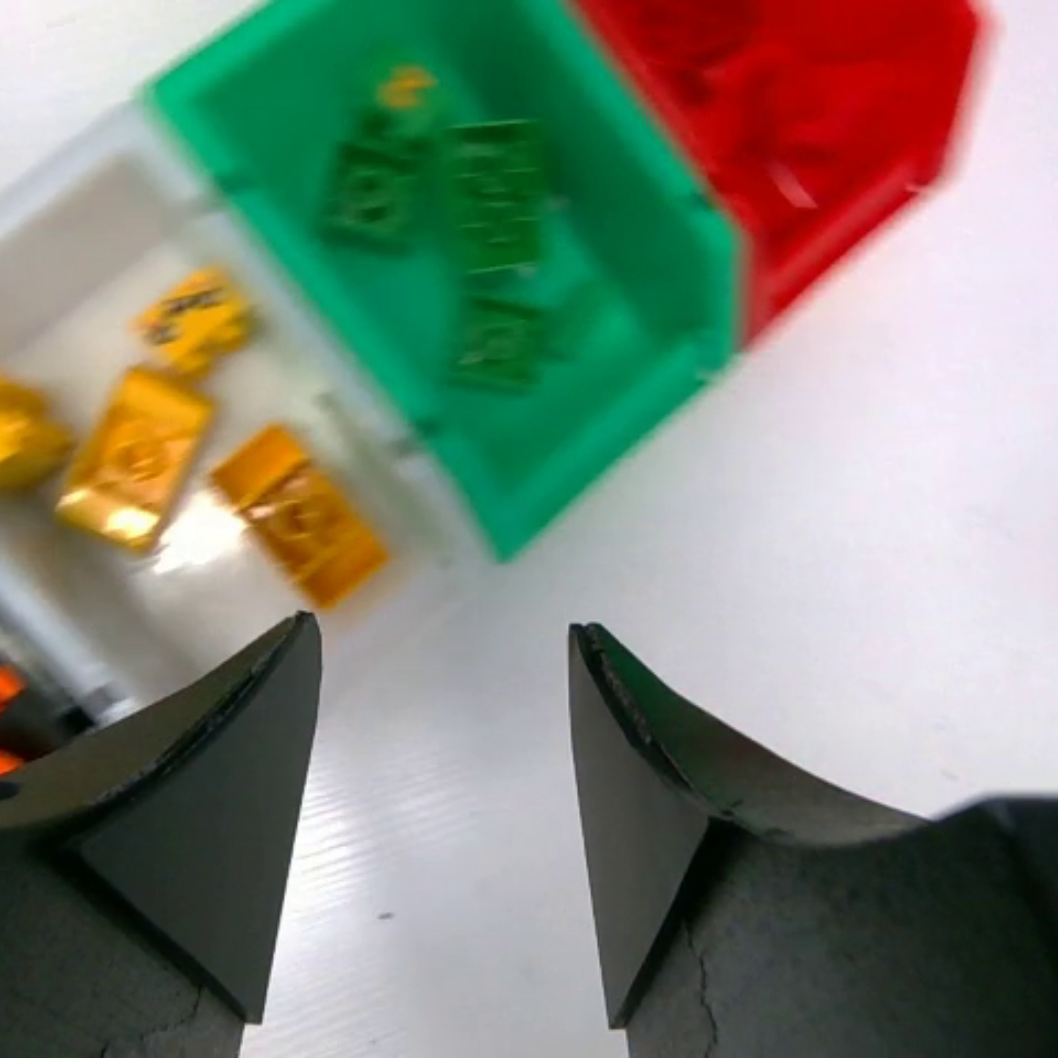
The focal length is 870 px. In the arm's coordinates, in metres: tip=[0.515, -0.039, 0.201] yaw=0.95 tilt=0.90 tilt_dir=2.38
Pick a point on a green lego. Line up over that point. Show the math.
Green lego: at (494, 159)
Spot straight below the gripper: (385, 590)
Gap right in the picture: about 0.034 m
Gap up in the picture: about 0.146 m
Picture right, in the arm's axes = (cos(yaw), sin(yaw)) = (cos(0.95), sin(0.95)) = (0.582, 0.813)
Picture up, in the arm's axes = (-sin(yaw), cos(yaw)) = (-0.813, 0.582)
Move = gap right * picture right + gap up * picture up = 0.034 * (0.582, 0.813) + 0.146 * (-0.813, 0.582) = (-0.099, 0.113) m
New position = tip + move = (0.515, -0.039) + (-0.099, 0.113) = (0.416, 0.074) m
Distance to move = sqrt((-0.099)^2 + 0.113^2) = 0.150 m
Lined up already (within 0.02 m)? 0.150 >= 0.02, so no
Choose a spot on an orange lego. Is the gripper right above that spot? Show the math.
Orange lego: at (270, 479)
Spot straight below the gripper: (385, 590)
Gap right in the picture: about -0.038 m
Gap up in the picture: about 0.036 m
Picture right, in the arm's axes = (cos(yaw), sin(yaw)) = (cos(0.95), sin(0.95)) = (0.582, 0.813)
Picture up, in the arm's axes = (-sin(yaw), cos(yaw)) = (-0.813, 0.582)
Move = gap right * picture right + gap up * picture up = -0.038 * (0.582, 0.813) + 0.036 * (-0.813, 0.582) = (-0.051, -0.010) m
New position = tip + move = (0.515, -0.039) + (-0.051, -0.010) = (0.464, -0.049) m
Distance to move = sqrt((-0.051)^2 + (-0.010)^2) = 0.052 m
Lined up (within 0.02 m)? 0.052 >= 0.02, so no
